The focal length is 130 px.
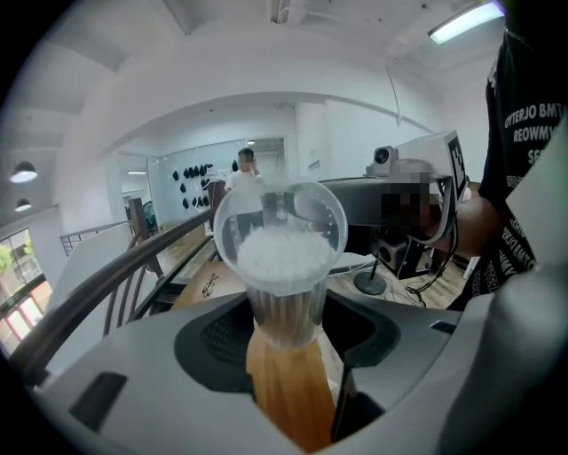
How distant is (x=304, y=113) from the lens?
1899mm

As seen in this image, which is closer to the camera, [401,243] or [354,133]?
[401,243]

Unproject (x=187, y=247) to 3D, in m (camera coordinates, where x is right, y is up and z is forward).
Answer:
(-2.284, -0.477, 2.735)

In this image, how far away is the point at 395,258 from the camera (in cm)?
10.5

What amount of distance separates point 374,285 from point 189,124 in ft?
15.97

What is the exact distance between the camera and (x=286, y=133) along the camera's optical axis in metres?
2.83

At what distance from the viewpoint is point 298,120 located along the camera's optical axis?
2408 mm

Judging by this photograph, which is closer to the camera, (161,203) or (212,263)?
(212,263)

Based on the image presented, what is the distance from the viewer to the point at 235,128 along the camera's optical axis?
8.682ft

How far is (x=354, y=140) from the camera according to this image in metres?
1.21

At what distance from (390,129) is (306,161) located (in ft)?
4.58

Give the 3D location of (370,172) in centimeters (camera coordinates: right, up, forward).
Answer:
(10.2, 6.5, 13.8)

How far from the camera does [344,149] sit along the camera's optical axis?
1.24 m

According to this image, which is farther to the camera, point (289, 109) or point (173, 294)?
point (289, 109)

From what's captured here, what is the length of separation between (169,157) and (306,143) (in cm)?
344.1

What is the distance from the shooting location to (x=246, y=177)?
1.71 metres

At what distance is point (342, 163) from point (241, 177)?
1260mm
